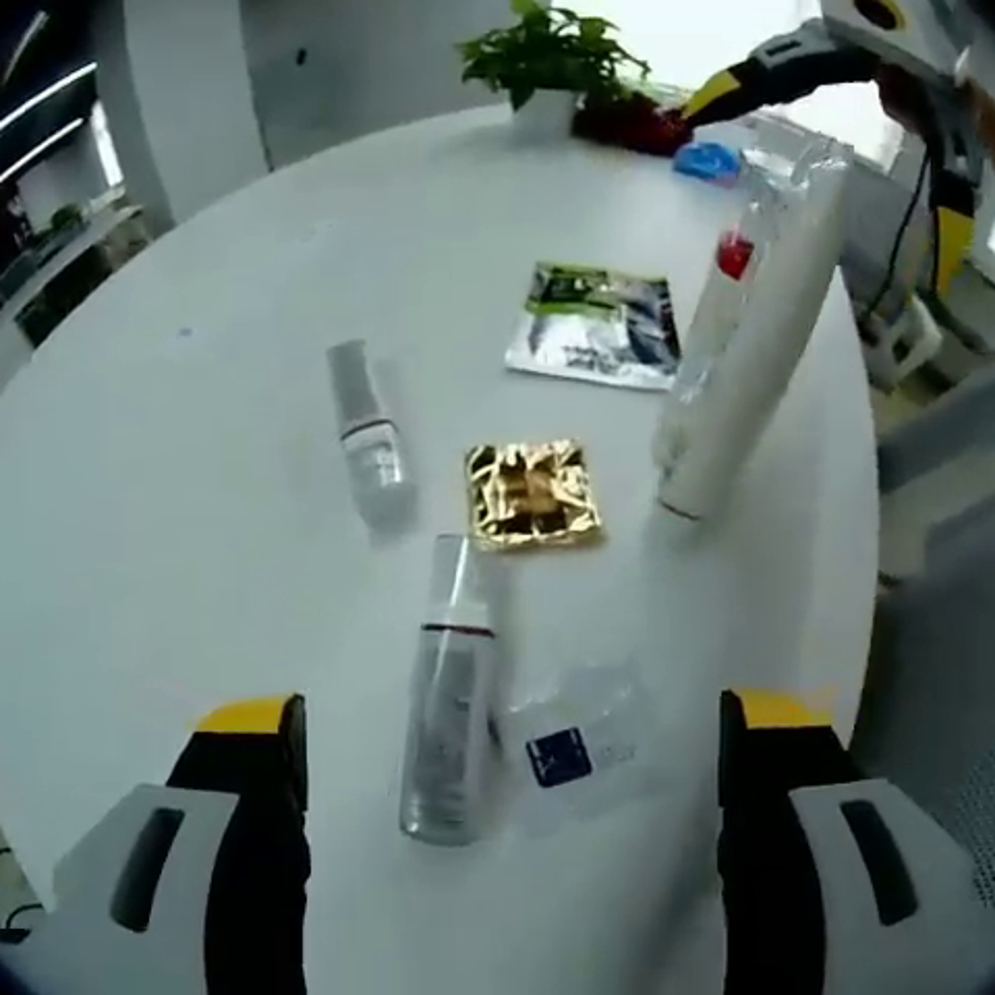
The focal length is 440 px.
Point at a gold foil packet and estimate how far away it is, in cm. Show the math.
Pixel: (531, 498)
Edge pixels: (468, 500), (592, 490)
Size in pixels = √((592 − 468)² + (500 − 490)²) = 124 px
Actual size ≈ 6.2 cm
Depth = focal length × actual size ÷ size in pixels = 440 × 6.2 ÷ 124 = 22.0 cm
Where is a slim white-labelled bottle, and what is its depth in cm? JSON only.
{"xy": [448, 745], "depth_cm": 13.7}
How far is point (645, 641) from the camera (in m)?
0.180
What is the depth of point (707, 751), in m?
0.153
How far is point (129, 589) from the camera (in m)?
0.193
